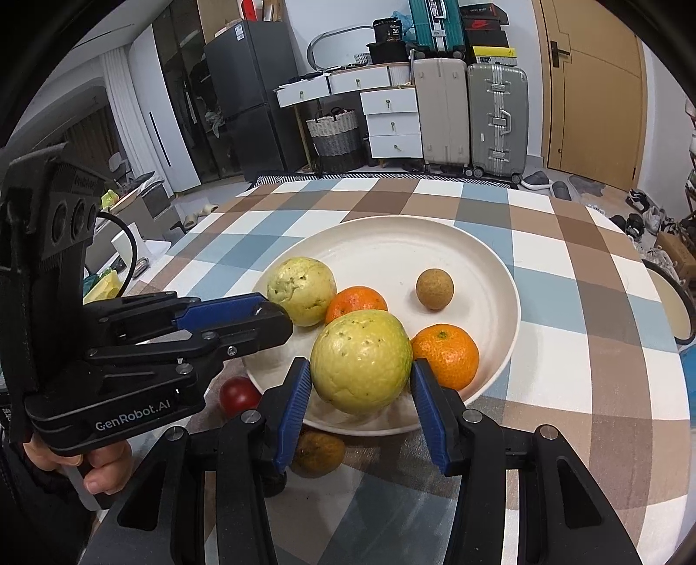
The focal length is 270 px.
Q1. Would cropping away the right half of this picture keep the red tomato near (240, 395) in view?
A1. yes

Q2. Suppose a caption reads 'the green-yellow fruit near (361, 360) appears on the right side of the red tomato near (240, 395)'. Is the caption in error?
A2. no

